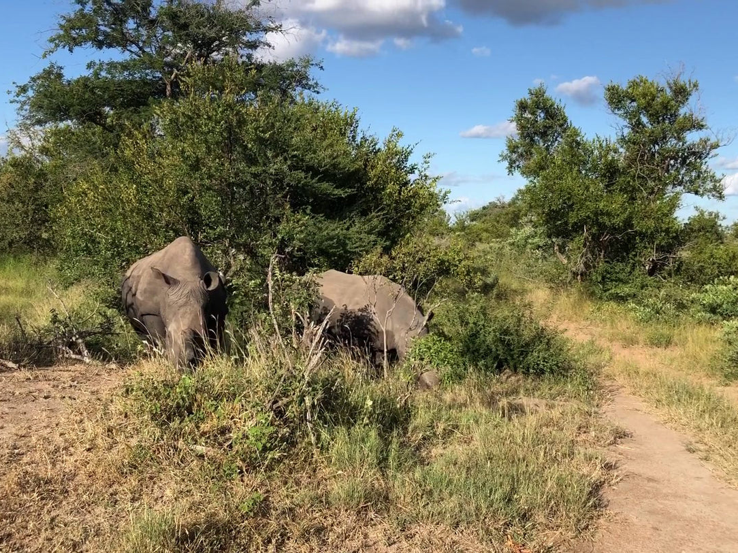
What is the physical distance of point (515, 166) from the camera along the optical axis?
68.0 ft

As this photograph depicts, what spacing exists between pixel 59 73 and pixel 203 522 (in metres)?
17.8

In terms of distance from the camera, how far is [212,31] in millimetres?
17780

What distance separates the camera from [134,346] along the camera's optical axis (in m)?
8.97

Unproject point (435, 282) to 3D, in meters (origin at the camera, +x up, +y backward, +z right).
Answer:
(-0.12, -11.51, 1.24)

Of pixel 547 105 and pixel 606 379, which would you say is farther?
pixel 547 105

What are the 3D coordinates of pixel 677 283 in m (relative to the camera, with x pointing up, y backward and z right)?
(-0.15, -13.55, 6.69)

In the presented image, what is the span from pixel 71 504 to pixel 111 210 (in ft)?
25.7

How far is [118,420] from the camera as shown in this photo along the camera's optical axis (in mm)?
5021

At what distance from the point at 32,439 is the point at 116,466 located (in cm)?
87

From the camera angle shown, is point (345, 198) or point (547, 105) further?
point (547, 105)

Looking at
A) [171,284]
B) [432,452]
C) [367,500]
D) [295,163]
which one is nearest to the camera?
[367,500]

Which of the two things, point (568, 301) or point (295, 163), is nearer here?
point (295, 163)

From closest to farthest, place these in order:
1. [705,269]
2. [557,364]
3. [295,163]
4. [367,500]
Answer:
1. [367,500]
2. [557,364]
3. [295,163]
4. [705,269]

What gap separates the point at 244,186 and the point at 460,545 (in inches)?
303

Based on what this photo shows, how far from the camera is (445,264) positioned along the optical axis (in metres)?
11.8

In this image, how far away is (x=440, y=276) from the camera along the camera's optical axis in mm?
11815

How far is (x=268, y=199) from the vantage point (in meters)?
10.7

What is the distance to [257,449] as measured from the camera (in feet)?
15.4

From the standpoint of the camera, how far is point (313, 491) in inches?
178

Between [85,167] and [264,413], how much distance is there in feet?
46.4

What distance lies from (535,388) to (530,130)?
14028mm

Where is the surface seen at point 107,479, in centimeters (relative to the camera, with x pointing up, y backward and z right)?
(-149, -439, -191)
